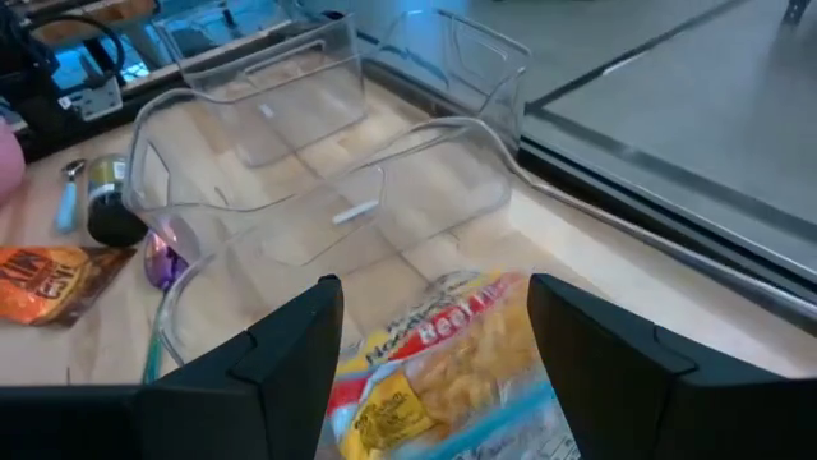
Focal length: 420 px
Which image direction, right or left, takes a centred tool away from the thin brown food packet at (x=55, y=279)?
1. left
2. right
2.
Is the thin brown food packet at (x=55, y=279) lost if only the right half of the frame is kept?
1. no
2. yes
2.
